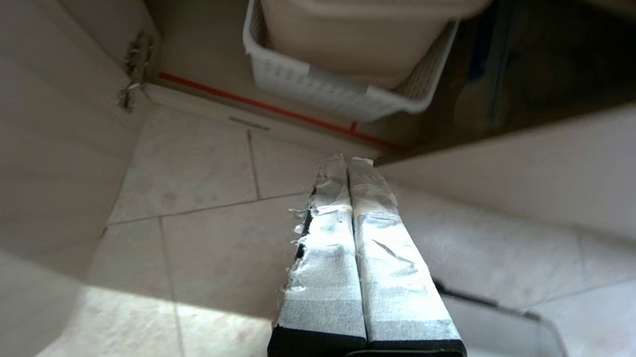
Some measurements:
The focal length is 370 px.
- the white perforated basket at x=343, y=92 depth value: 50.3 cm
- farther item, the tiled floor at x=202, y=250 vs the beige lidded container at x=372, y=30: the tiled floor
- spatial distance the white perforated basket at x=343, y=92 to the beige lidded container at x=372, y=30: 10.9 cm
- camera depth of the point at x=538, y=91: 50.7 cm
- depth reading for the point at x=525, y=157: 36.2 cm
